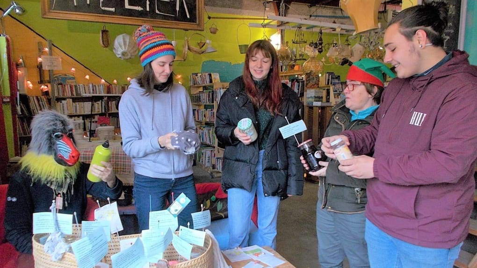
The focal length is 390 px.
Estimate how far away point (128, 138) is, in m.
1.888
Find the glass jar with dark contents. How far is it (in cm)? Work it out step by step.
Pixel: (312, 155)
Edges: (304, 141), (319, 169)
Size in the image = √((319 - 304)² + (169 - 141)²) = 32 px
Actual size ≈ 15.5 cm
Depth = focal length × actual size / size in the image = 390 × 15.5 / 32 = 188.9 cm
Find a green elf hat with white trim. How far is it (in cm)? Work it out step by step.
Pixel: (369, 72)
Edges: (348, 71), (395, 76)
Size in the image = √((395 - 348)² + (76 - 71)²) = 47 px
Actual size ≈ 22.9 cm
Depth = focal length × actual size / size in the image = 390 × 22.9 / 47 = 190.0 cm
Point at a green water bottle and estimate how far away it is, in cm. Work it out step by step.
Pixel: (98, 157)
Edges: (90, 180), (107, 140)
Size in the image = √((107 - 90)² + (180 - 140)²) = 43 px
Actual size ≈ 18.6 cm
Depth = focal length × actual size / size in the image = 390 × 18.6 / 43 = 168.7 cm
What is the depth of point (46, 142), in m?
1.734
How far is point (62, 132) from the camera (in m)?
1.762
